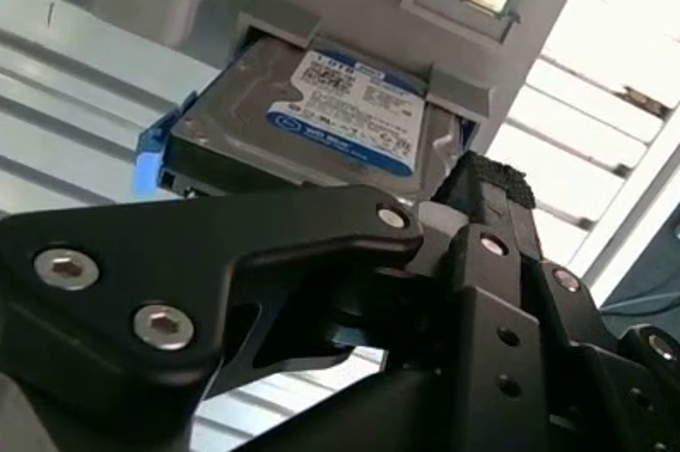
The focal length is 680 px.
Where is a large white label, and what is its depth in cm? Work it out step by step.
Pixel: (359, 110)
Edge pixels: (290, 83), (418, 135)
Size in pixels = √((418 − 290)² + (135 − 83)²) = 138 px
Physical size ≈ 5.8 cm
Distance from the camera = focal length × physical size / size in pixels = 680 × 5.8 / 138 = 28.6 cm
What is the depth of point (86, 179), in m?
0.406
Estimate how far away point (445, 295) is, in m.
0.111
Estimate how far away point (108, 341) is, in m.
0.069
